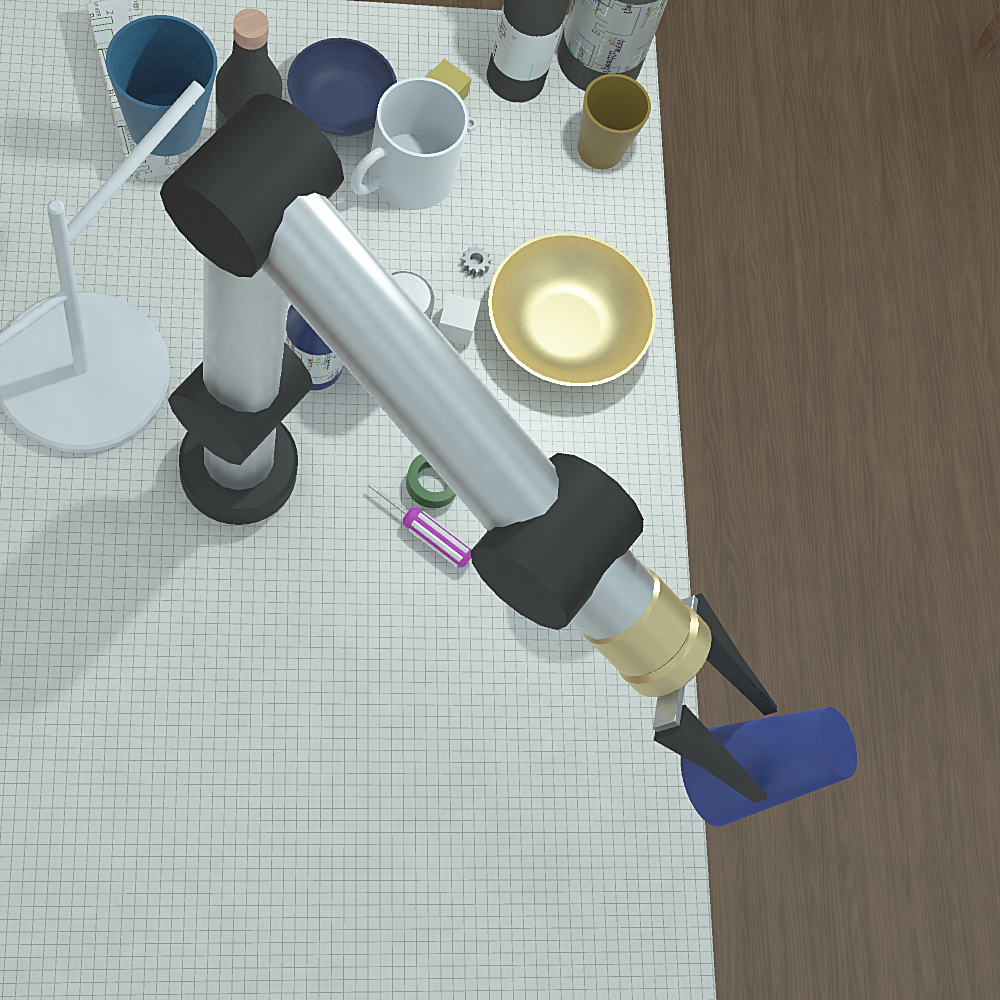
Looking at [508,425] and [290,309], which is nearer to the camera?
[508,425]

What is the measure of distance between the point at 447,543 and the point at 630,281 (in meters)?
0.32

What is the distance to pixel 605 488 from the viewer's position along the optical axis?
1198 mm

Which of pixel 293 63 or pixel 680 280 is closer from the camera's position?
pixel 293 63

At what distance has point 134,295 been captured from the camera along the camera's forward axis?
5.609 feet

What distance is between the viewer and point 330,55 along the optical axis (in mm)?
1809

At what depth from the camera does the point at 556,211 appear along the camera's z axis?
71.14 inches

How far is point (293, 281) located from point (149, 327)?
55.5cm

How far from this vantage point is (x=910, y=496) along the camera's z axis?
8.050ft

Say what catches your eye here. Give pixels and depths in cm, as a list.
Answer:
- mug [416,129]: 180.1 cm
- bowl [572,309]: 176.8 cm

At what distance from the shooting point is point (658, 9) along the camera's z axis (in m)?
1.74

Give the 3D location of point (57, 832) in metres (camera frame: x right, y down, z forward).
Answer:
(-0.371, 0.279, 1.531)

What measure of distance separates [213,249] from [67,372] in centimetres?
52.2

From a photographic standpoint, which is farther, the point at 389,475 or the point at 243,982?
the point at 389,475

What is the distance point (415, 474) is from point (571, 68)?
473 millimetres

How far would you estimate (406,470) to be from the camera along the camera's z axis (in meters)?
1.69

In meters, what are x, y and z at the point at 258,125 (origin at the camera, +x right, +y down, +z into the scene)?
(-0.152, -0.236, 1.152)

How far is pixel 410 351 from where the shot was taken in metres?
1.17
